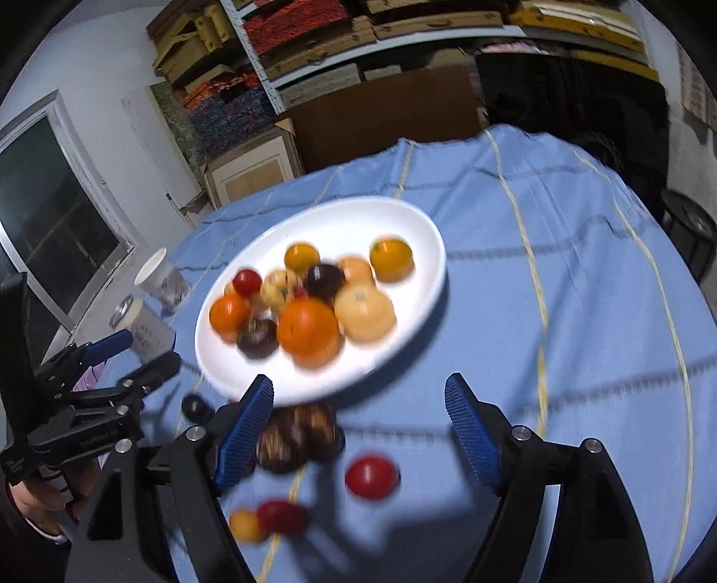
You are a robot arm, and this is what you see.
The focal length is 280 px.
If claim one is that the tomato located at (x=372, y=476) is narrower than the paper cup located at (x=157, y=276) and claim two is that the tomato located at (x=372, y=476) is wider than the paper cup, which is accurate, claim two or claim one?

claim one

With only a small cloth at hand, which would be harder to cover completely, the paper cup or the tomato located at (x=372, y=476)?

the paper cup

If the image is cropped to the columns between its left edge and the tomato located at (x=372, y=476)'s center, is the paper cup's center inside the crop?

yes

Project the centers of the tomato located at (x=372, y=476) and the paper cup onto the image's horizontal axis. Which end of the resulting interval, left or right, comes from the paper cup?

left

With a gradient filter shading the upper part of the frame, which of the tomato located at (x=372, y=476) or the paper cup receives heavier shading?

the paper cup

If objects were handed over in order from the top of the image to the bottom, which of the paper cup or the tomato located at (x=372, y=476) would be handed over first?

the paper cup

